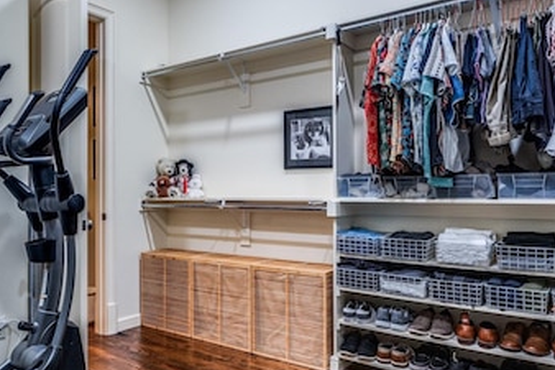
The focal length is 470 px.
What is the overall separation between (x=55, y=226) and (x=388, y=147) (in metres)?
1.85

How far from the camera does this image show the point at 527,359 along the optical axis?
2.55 meters

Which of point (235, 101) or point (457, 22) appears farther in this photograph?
point (235, 101)

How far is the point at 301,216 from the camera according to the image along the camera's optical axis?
11.6 feet

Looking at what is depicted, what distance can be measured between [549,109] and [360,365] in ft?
5.84

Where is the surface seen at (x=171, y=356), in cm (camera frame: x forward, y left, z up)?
(310, 72, -115)

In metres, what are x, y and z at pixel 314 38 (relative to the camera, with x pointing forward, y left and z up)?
(3.15, -0.22, 0.94)

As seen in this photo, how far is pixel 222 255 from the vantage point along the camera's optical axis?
3.76m

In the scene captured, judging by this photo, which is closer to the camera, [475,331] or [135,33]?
[475,331]

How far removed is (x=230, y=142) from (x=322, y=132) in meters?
0.80

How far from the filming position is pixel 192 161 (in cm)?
400

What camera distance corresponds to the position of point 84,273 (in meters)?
2.34

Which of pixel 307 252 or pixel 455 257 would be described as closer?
pixel 455 257

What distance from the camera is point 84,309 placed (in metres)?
2.43

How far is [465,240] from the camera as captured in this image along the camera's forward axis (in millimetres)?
2717

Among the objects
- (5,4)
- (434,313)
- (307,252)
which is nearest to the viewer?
(5,4)

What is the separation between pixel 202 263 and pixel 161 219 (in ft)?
2.61

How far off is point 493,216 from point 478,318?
0.59 metres

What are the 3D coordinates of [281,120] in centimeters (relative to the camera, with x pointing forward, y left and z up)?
(362, -1, 48)

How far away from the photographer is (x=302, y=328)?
3090 millimetres

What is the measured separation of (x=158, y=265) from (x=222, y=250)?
0.53 meters

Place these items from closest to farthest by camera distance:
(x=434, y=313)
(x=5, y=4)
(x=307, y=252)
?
(x=5, y=4), (x=434, y=313), (x=307, y=252)

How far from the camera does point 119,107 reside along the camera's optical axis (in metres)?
3.64
